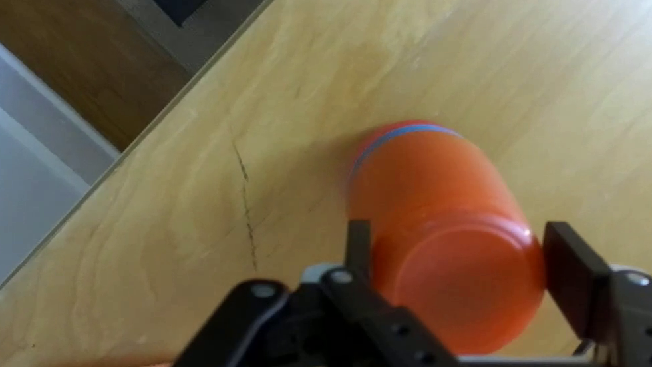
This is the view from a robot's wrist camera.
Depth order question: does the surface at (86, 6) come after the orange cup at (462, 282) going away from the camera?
yep

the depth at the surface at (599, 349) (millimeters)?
112

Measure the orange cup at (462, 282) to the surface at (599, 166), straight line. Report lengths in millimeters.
170

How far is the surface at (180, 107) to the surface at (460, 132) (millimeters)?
152

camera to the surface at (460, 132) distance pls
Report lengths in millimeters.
268

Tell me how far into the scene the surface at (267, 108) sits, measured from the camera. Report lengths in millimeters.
267

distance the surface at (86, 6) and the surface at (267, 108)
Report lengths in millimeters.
927

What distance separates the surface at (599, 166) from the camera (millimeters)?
271

